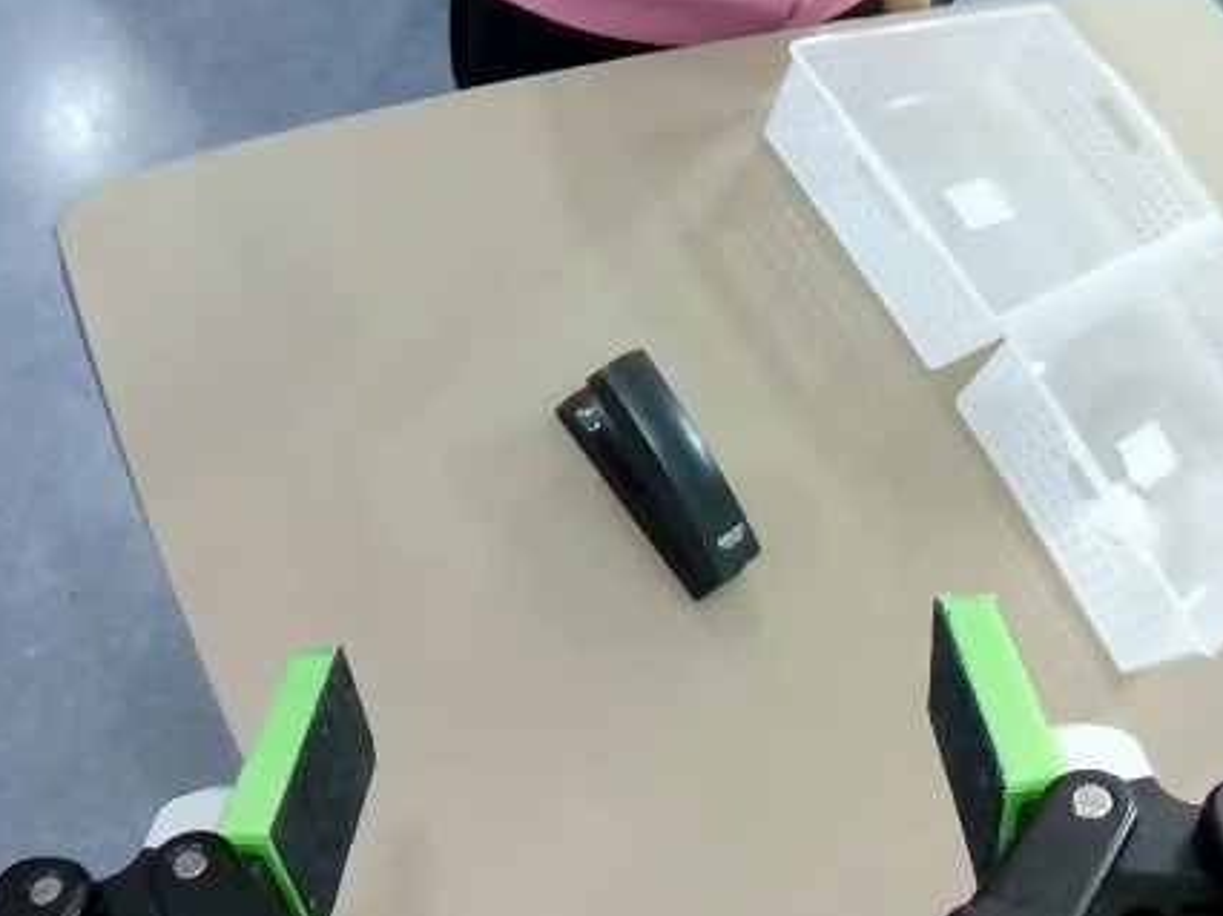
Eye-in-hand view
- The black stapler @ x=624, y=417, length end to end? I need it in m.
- close to 0.111 m
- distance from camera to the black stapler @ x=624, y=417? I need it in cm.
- It's roughly 47.0 cm from the lens.
